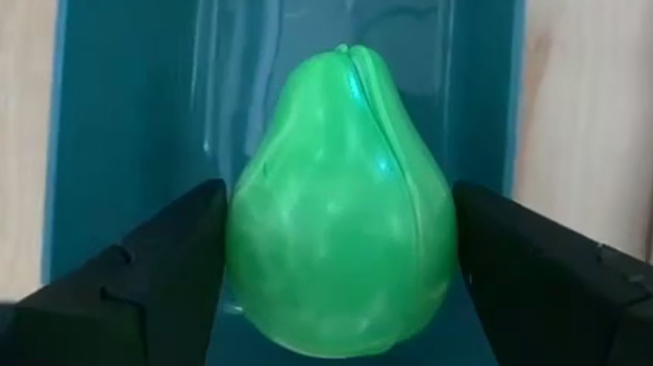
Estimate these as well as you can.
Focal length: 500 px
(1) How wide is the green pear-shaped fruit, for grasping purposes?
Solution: Around 45 mm, I'd say.
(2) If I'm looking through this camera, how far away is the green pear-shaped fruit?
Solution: 91 mm.
